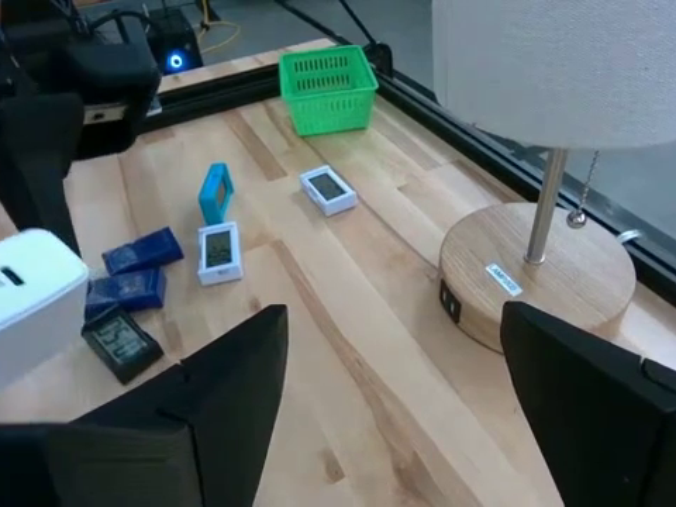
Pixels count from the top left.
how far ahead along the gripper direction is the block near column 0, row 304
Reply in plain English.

In the pointing direction, the distance still to close between the jaws and the block near column 0, row 304 is 3.0 cm.

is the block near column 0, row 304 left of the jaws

yes

